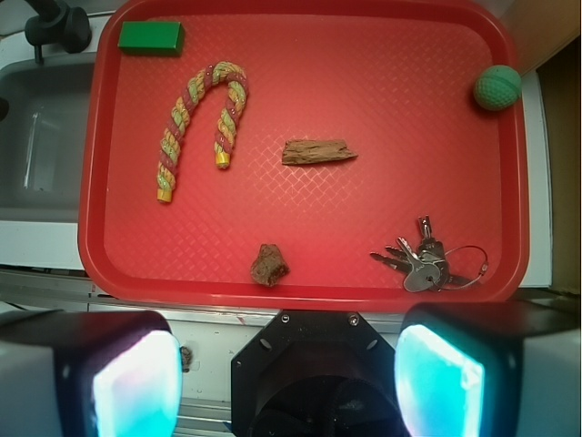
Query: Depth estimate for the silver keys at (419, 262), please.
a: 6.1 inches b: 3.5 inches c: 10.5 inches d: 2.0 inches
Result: c
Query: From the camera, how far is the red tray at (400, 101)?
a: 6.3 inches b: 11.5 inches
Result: b
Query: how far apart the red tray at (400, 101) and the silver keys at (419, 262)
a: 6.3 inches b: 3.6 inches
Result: a
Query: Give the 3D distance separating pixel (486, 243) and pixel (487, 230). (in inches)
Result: 0.5 inches
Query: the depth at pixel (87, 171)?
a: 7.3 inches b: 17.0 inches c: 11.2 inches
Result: c
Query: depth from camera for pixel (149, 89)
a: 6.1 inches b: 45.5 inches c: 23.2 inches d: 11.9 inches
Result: d
